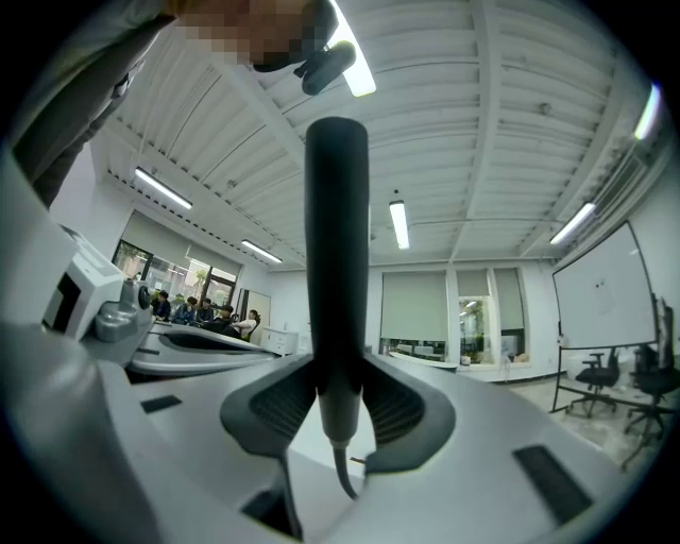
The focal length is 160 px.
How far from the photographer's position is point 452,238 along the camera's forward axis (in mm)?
2726

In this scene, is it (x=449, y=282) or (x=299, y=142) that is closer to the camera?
(x=299, y=142)

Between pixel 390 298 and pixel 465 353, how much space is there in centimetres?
208.4

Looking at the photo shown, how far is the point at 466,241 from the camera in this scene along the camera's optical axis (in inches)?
106.46

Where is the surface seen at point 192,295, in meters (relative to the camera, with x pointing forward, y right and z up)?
(3.363, -3.961, -0.629)

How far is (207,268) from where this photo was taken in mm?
3728

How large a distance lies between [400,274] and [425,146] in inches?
113.60

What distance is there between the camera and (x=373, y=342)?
349.0 centimetres

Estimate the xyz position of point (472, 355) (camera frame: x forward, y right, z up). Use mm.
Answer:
(2578, 2741, -1739)

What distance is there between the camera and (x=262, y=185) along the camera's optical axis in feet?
6.710

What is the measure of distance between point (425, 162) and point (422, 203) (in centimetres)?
69.5

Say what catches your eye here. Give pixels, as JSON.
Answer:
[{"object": "hose", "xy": [343, 478]}]

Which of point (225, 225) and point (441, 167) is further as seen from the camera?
point (225, 225)

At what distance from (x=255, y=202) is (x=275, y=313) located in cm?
335.4

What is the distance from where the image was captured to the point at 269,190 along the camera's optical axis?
2.149m

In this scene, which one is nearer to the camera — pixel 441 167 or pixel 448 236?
pixel 441 167

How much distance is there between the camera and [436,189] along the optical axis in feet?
5.947

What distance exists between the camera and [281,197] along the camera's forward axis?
227.5 cm
